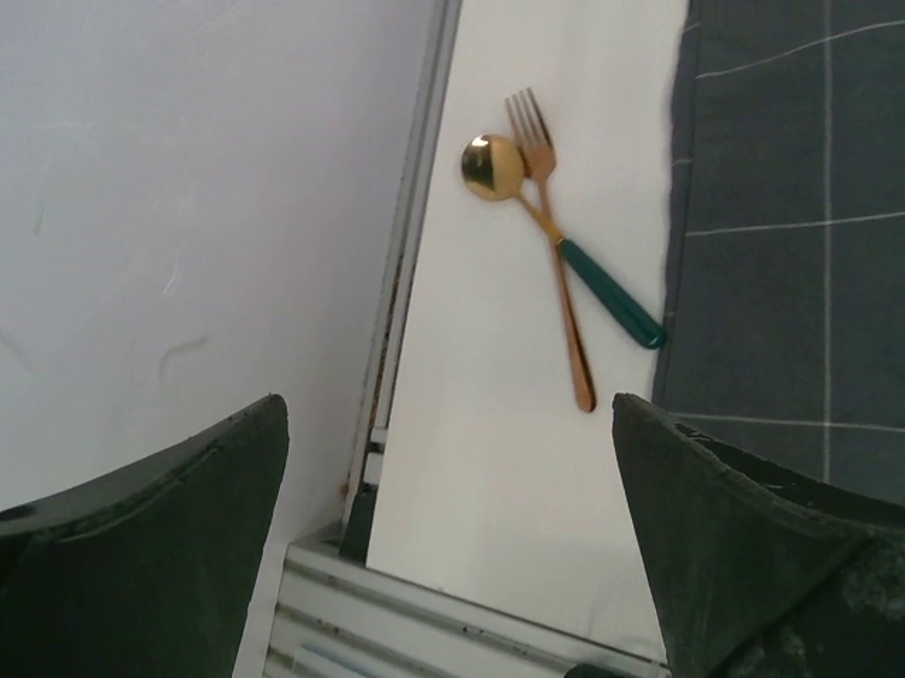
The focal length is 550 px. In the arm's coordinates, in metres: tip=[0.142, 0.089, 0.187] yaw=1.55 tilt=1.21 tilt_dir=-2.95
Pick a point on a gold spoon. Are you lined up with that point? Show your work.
Gold spoon: at (491, 158)
Spot straight below the gripper: (620, 450)
Gap right in the image ≈ -0.059 m
Gap up in the image ≈ 0.187 m
Image right, in the arm's axes = (cos(yaw), sin(yaw)) = (cos(1.55), sin(1.55)) = (0.021, 1.000)
Image up, in the arm's axes = (-sin(yaw), cos(yaw)) = (-1.000, 0.021)
Move = gap right × image right + gap up × image up = -0.059 × (0.021, 1.000) + 0.187 × (-1.000, 0.021) = (-0.188, -0.055) m
New position = tip + move = (0.142, 0.089) + (-0.188, -0.055) = (-0.046, 0.034) m
Length of the move = √((-0.188)² + (-0.055)²) = 0.196 m
Lined up (within 0.02 m)? 0.196 ≥ 0.02, so no
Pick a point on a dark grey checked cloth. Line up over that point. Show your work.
Dark grey checked cloth: at (784, 356)
Spot straight below the gripper: (620, 450)
Gap right in the image ≈ 0.083 m
Gap up in the image ≈ 0.040 m
Image right, in the arm's axes = (cos(yaw), sin(yaw)) = (cos(1.55), sin(1.55)) = (0.021, 1.000)
Image up, in the arm's axes = (-sin(yaw), cos(yaw)) = (-1.000, 0.021)
Move = gap right × image right + gap up × image up = 0.083 × (0.021, 1.000) + 0.040 × (-1.000, 0.021) = (-0.038, 0.084) m
New position = tip + move = (0.142, 0.089) + (-0.038, 0.084) = (0.104, 0.173) m
Length of the move = √((-0.038)² + 0.084²) = 0.092 m
Lined up before moving (within 0.02 m)? 0.092 ≥ 0.02, so no
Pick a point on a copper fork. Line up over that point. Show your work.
Copper fork: at (529, 127)
Spot straight below the gripper: (620, 450)
Gap right in the image ≈ -0.040 m
Gap up in the image ≈ 0.216 m
Image right, in the arm's axes = (cos(yaw), sin(yaw)) = (cos(1.55), sin(1.55)) = (0.021, 1.000)
Image up, in the arm's axes = (-sin(yaw), cos(yaw)) = (-1.000, 0.021)
Move = gap right × image right + gap up × image up = -0.040 × (0.021, 1.000) + 0.216 × (-1.000, 0.021) = (-0.217, -0.035) m
New position = tip + move = (0.142, 0.089) + (-0.217, -0.035) = (-0.075, 0.054) m
Length of the move = √((-0.217)² + (-0.035)²) = 0.220 m
Lined up before moving (within 0.02 m)? 0.220 ≥ 0.02, so no
